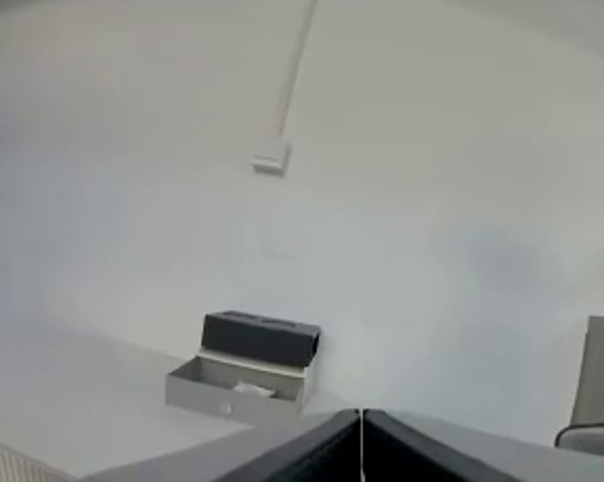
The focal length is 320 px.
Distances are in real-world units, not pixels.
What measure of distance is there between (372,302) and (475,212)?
37.6cm

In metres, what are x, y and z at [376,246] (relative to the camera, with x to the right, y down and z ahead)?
(0.190, 0.013, 0.798)

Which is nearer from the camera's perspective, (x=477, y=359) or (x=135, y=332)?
(x=477, y=359)

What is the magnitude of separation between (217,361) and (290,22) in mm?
1019

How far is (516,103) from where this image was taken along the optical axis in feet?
2.645

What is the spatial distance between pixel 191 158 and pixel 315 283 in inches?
19.80

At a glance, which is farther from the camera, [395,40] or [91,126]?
[91,126]

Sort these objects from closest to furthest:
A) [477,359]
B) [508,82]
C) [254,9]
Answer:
[477,359] → [508,82] → [254,9]

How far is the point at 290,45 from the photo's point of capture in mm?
924

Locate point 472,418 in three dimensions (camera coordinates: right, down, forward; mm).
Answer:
(445, 481, 695)

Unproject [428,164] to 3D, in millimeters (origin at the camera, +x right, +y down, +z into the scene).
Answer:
(342, -215, 811)

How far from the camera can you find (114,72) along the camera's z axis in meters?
1.000

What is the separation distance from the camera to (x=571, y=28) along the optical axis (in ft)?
2.714

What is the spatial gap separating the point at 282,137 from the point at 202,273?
1.372 ft

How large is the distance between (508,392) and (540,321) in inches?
8.71

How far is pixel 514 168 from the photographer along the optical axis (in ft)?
2.551

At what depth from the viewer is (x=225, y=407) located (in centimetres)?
51.4

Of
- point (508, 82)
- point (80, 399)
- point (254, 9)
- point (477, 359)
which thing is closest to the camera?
point (80, 399)

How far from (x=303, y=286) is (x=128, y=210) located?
0.559 meters

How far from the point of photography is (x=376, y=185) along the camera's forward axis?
2.695 ft

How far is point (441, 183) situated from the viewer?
0.799 m

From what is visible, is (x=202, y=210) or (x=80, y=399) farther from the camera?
(x=202, y=210)

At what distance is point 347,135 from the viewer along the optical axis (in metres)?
0.853
